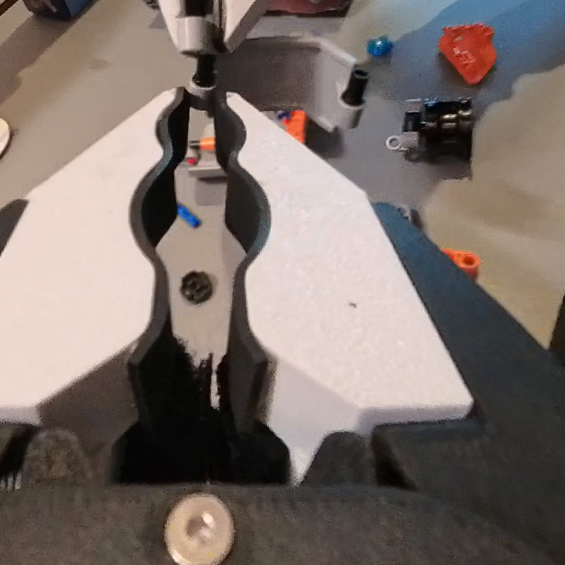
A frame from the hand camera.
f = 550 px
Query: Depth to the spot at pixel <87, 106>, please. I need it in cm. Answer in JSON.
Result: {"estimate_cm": 36.2}
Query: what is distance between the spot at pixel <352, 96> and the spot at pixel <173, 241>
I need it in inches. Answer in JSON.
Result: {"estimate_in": 6.7}
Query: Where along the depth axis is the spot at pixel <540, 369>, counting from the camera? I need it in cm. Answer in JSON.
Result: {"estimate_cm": 7.7}
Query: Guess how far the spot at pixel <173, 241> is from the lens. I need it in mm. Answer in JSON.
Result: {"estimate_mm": 293}
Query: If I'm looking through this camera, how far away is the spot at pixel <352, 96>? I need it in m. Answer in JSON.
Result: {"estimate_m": 0.143}
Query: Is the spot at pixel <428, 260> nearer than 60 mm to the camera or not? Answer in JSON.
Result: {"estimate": false}
